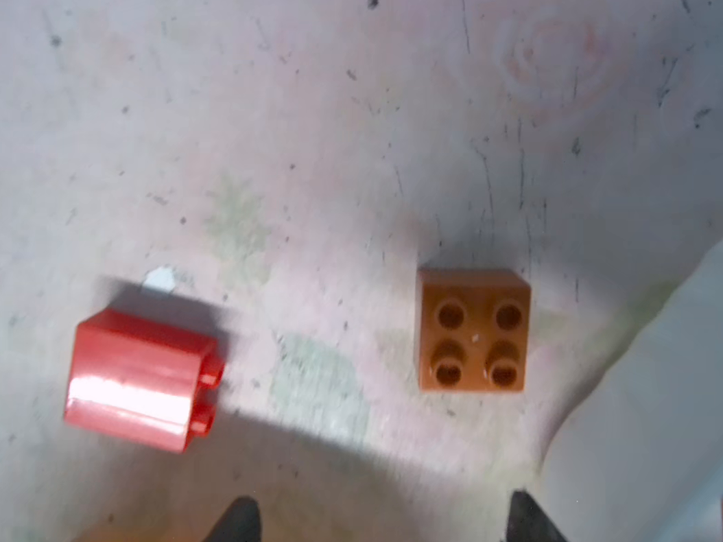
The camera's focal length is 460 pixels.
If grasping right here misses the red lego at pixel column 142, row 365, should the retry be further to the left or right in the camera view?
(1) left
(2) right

(1)

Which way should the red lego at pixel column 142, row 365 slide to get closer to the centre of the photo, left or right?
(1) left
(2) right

(2)

